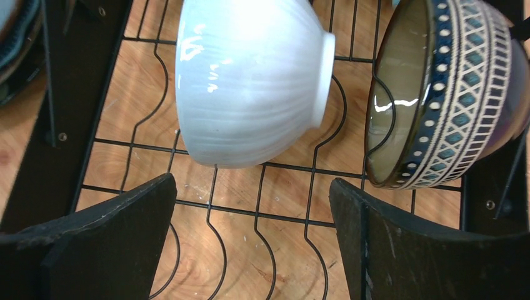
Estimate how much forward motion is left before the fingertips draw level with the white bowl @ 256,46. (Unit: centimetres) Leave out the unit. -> 2.0
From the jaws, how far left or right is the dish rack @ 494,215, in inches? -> right: 5.4
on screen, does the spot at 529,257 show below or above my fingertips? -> below
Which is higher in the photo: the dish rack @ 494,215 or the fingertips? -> the fingertips
